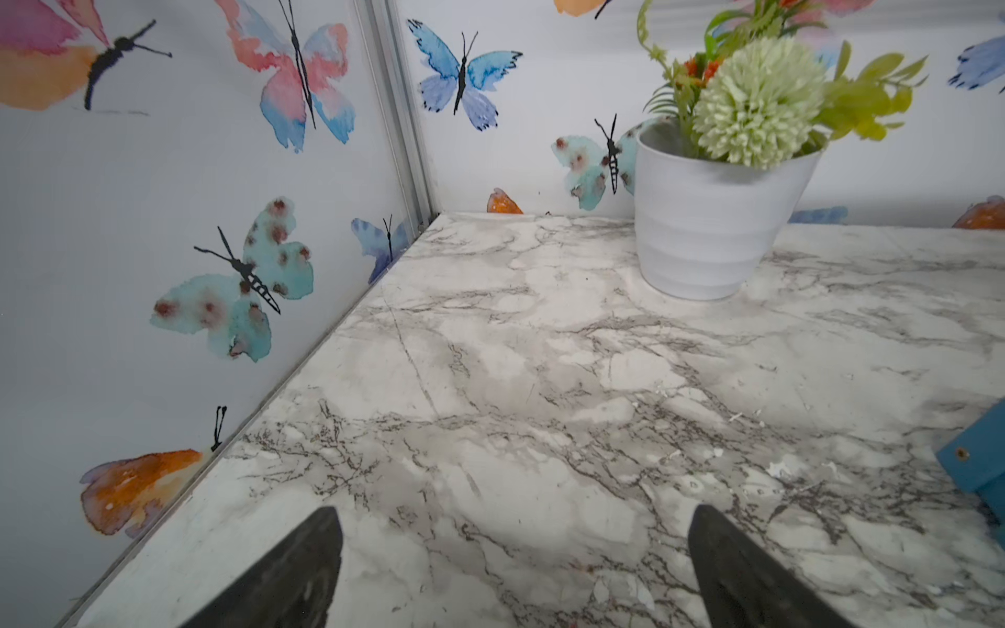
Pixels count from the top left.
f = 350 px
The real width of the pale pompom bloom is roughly 59 millimeters.
